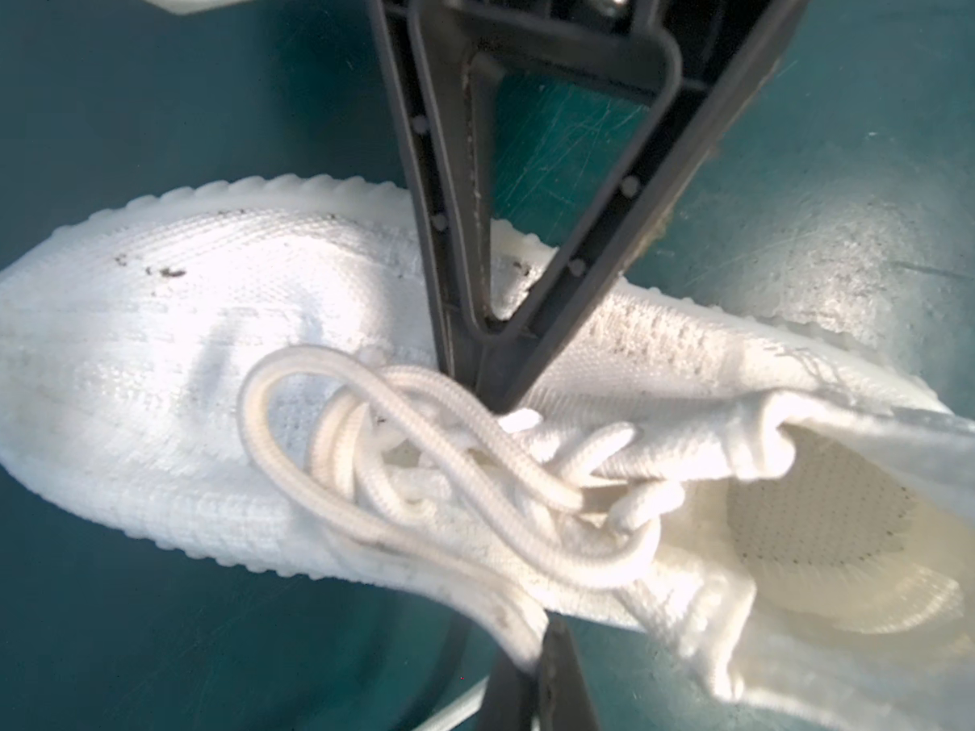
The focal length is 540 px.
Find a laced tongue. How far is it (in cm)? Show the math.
Pixel: (592, 557)
Opposite edges: (297, 346), (631, 583)
Span in pixels = sqrt((631 - 297)**2 + (583 - 346)**2) = 410 px
Physical span ~ 7.6 cm
Depth = focal length * physical span / span in pixels = 540 * 7.6 / 410 = 10.0 cm
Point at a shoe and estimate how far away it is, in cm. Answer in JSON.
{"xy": [253, 298], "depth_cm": 12.0}
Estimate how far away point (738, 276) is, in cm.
16.3
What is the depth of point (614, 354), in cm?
12.1
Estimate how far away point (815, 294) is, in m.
0.164
